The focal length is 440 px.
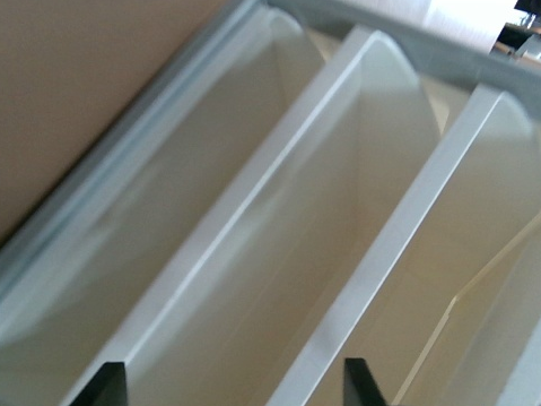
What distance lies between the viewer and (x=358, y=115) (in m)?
0.251

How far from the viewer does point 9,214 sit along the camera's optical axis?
8.26 inches

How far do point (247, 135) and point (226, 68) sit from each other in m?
0.044

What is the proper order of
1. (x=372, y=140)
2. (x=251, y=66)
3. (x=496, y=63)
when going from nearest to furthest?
1. (x=496, y=63)
2. (x=251, y=66)
3. (x=372, y=140)

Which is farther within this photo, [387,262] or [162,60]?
[162,60]

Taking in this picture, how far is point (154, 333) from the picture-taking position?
7.06 inches

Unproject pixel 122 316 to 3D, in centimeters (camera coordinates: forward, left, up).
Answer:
(25.0, 8.5, -6.5)

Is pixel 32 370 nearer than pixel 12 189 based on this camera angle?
No

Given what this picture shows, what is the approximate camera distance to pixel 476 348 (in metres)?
0.205

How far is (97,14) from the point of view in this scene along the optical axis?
0.639 feet

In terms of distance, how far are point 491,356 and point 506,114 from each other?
0.107m

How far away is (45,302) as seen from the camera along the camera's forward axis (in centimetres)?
22.1

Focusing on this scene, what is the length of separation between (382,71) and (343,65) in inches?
1.02

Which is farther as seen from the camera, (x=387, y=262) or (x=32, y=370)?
(x=32, y=370)

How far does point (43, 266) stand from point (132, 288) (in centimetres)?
5.1

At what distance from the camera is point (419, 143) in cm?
25.0

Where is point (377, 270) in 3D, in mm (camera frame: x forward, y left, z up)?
(170, -42, -26)

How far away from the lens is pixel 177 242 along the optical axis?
25.6 centimetres

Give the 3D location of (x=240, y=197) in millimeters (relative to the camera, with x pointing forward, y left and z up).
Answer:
(192, 13, 2)

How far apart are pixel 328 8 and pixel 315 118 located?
61 millimetres

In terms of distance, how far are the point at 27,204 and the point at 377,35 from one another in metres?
0.189

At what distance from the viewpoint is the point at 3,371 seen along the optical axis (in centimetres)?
21.8

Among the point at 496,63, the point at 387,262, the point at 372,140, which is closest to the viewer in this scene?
the point at 387,262
